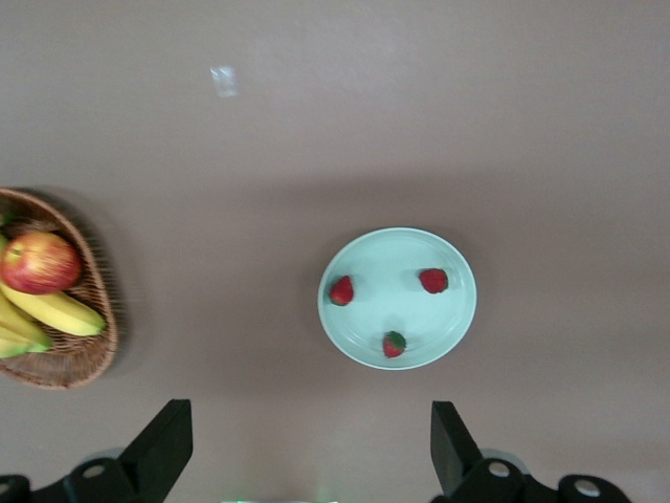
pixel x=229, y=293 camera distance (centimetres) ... 54
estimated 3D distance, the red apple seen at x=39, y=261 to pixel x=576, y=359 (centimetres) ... 69
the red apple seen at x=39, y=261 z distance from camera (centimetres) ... 45
